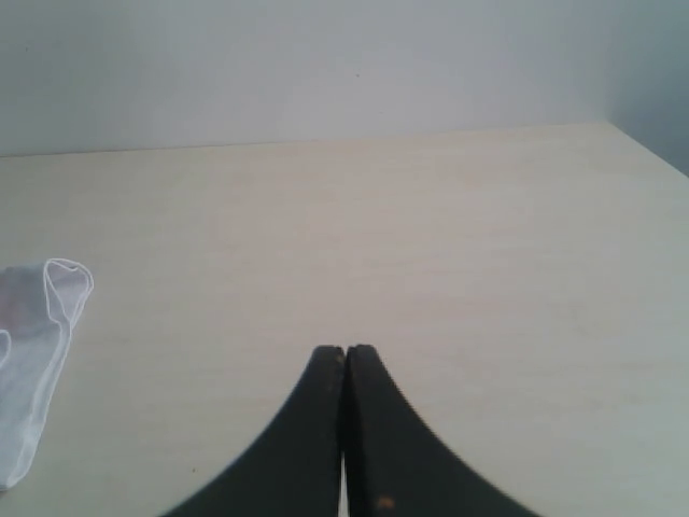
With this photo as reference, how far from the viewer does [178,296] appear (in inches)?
16.05

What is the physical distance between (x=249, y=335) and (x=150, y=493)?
119 millimetres

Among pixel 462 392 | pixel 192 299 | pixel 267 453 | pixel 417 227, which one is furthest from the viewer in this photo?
pixel 417 227

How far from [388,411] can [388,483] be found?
20mm

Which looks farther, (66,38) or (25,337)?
(66,38)

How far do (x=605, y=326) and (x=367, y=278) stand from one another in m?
0.172

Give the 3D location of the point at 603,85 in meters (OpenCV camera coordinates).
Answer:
(0.309, -0.182, 0.635)

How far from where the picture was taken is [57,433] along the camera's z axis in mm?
310

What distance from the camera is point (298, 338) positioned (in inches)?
14.47

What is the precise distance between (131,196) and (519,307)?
1.255ft

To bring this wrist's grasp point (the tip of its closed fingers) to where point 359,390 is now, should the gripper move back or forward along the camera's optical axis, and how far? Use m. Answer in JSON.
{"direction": "back", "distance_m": 0.026}

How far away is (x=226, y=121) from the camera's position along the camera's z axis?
2.002 feet

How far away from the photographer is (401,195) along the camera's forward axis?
527 mm

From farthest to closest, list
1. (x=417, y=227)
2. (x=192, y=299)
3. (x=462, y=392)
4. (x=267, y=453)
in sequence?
(x=417, y=227), (x=192, y=299), (x=462, y=392), (x=267, y=453)

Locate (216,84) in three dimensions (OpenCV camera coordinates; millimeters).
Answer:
(-137, -169, 582)

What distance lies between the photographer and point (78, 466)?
292 millimetres

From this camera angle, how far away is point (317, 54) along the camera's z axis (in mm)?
574

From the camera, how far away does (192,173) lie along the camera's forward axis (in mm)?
575

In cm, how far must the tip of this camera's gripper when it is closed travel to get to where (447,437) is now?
20.7

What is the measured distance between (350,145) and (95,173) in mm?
284

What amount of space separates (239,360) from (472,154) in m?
0.372

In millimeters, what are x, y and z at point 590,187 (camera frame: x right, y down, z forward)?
(246, -51, 530)

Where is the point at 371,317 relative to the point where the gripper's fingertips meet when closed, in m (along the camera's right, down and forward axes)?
(0.022, 0.025, 0.264)

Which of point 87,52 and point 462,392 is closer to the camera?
point 462,392

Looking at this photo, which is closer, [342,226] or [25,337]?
[25,337]

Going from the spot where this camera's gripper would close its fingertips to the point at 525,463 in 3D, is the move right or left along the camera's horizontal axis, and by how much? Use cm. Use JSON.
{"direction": "right", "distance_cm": 9.9}

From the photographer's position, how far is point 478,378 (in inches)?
13.23
